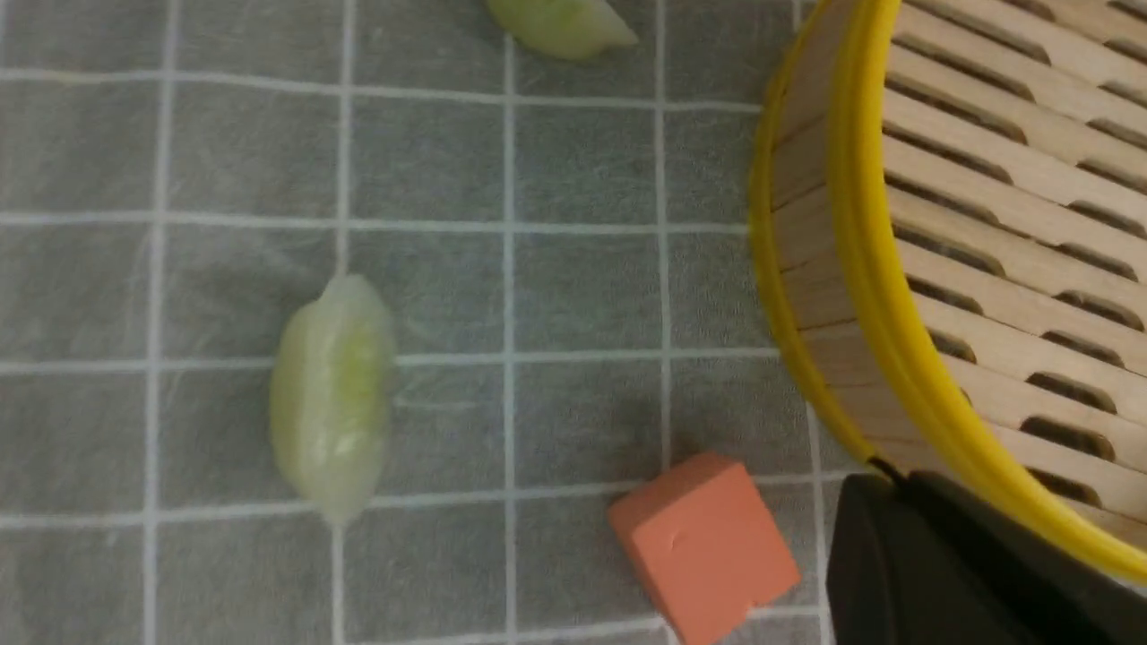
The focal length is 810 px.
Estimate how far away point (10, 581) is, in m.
0.216
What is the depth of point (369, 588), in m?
0.233
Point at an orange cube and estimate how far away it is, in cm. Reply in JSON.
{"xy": [694, 527], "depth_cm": 21.7}
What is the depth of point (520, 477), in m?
0.244
